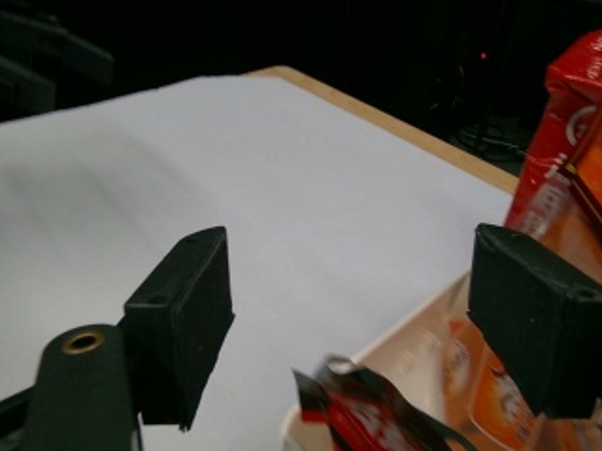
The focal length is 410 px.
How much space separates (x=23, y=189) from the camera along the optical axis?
0.432m

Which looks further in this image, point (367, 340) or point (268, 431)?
point (367, 340)

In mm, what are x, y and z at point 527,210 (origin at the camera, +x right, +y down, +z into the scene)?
(142, -10, 250)

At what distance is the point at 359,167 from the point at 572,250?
317 mm

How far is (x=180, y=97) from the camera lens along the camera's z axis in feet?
2.009

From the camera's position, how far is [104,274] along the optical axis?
34.8 centimetres

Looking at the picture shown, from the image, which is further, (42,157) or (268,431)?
(42,157)

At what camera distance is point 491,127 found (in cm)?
202.7

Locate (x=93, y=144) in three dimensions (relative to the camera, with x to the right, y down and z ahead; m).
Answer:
(-0.251, -0.099, 0.505)

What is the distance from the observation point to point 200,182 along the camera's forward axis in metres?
0.453

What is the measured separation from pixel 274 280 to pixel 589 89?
0.251 m

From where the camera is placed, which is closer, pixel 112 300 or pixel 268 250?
pixel 112 300

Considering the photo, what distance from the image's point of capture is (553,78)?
214mm

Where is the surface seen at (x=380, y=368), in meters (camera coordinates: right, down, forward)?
(0.049, 0.089, 0.254)

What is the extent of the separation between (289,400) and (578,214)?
200 mm

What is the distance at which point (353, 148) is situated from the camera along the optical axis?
0.521 metres

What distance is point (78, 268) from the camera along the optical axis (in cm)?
35.1

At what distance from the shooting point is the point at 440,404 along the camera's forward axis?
0.819 feet

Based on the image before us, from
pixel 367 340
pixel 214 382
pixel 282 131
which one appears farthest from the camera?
pixel 282 131

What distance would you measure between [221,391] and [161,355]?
0.225 meters

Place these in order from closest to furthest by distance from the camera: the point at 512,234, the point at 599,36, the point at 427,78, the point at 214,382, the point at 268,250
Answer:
the point at 512,234, the point at 599,36, the point at 214,382, the point at 268,250, the point at 427,78

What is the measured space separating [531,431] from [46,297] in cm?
34.0

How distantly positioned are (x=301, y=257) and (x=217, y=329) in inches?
11.16
